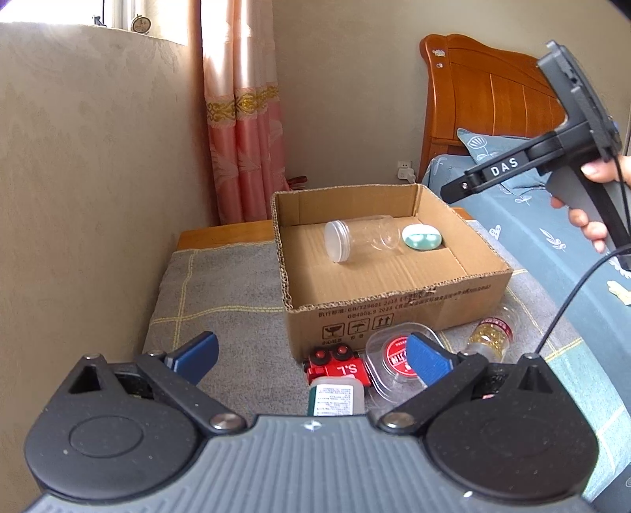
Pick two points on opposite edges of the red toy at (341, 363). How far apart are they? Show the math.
Actual size ≈ 5.5 cm
Endpoints: (304, 362), (364, 365)
Size in pixels = √((364 - 304)² + (365 - 362)²) = 60 px
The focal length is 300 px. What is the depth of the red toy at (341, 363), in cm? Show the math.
Distance from the camera = focal length × actual size / size in pixels = 300 × 5.5 / 60 = 27.5 cm
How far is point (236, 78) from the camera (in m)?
0.557
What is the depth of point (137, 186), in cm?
33.5
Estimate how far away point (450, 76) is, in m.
1.035
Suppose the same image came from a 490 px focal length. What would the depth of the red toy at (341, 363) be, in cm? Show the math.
Distance from the camera = focal length × actual size / size in pixels = 490 × 5.5 / 60 = 44.9 cm
